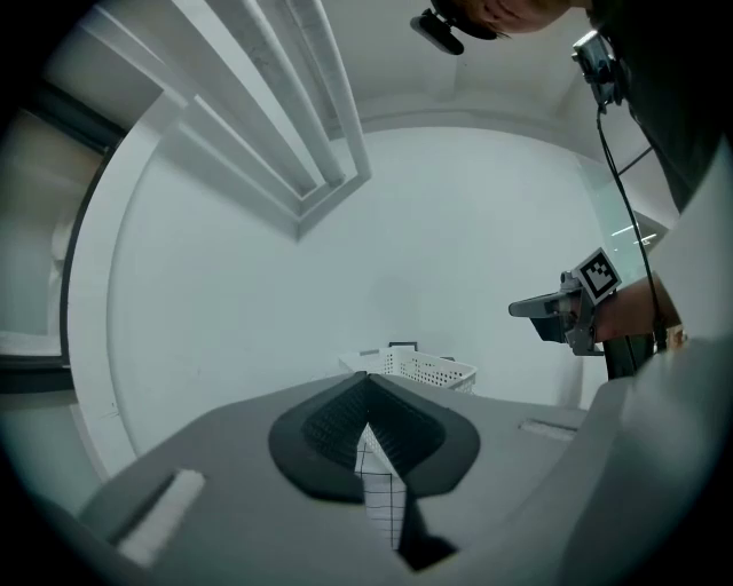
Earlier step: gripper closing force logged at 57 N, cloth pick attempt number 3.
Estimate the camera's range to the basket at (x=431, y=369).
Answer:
50.3cm
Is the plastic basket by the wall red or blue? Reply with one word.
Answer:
White
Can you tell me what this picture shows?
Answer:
A fisheye view from a gripper holding a piece of white fabric with dark grid lines, with a perforated basket, a pale wall, pipes and part of a person holding another device in view.
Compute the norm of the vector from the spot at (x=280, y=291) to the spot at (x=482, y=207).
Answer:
135.0cm
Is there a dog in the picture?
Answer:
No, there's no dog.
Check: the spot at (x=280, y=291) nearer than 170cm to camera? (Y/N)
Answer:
Y
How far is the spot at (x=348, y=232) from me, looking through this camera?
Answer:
106.1cm
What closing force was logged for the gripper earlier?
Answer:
The gripper closing force was logged at 57 N.
